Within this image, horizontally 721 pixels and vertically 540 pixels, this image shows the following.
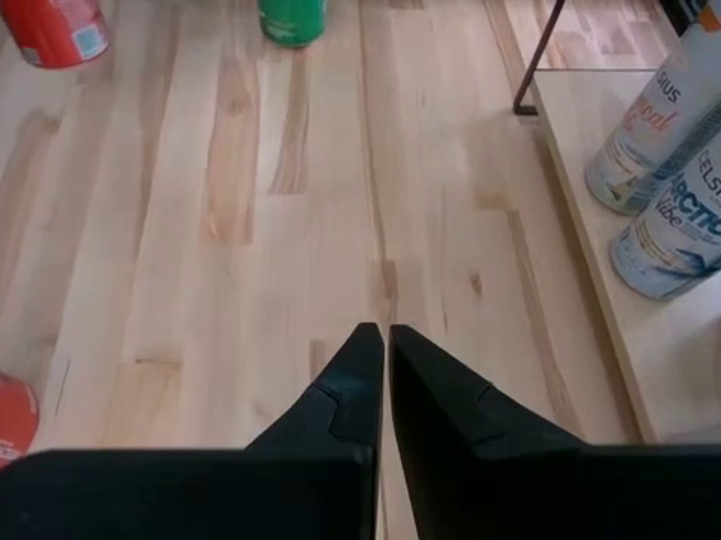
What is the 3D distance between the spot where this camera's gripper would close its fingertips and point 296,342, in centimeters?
24.6

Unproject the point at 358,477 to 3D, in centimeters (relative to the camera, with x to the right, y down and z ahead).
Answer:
(0.0, 1.6, 3.7)

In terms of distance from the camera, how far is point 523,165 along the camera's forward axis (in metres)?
0.437

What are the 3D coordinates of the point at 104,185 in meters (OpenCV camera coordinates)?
(-0.213, -0.071, 0.399)

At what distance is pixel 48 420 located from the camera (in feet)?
1.019

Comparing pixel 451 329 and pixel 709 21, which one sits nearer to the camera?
pixel 709 21

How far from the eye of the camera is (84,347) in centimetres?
33.5

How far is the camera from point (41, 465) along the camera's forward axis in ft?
0.111

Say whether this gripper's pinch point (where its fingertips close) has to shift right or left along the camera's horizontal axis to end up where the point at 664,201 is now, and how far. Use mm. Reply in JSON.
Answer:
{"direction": "right", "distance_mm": 167}

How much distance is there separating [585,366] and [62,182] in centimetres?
43.6

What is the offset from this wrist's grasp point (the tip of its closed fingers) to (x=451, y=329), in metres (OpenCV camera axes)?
(0.058, 0.026, 0.250)

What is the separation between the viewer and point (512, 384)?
0.343 m

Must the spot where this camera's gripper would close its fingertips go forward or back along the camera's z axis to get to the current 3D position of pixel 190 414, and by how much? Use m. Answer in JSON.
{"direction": "forward", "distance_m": 0.210}

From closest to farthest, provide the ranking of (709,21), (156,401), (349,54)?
(709,21) < (156,401) < (349,54)

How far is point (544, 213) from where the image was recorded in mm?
413

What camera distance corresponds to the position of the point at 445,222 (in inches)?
15.88

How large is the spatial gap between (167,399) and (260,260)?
12.0 centimetres

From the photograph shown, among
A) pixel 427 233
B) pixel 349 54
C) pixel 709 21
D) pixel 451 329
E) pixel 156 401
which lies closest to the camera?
pixel 709 21

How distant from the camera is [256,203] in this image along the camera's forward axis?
400 millimetres

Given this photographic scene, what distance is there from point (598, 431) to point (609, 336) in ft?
0.235

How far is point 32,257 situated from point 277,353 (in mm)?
205

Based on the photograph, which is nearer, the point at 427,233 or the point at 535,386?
the point at 535,386

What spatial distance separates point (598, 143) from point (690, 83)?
12.6 centimetres

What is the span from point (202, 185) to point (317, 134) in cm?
11.3

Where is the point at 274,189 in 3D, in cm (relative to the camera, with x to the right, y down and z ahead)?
(-7.2, -6.7, 40.7)

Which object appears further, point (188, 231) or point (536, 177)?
point (536, 177)

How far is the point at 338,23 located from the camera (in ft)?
1.685
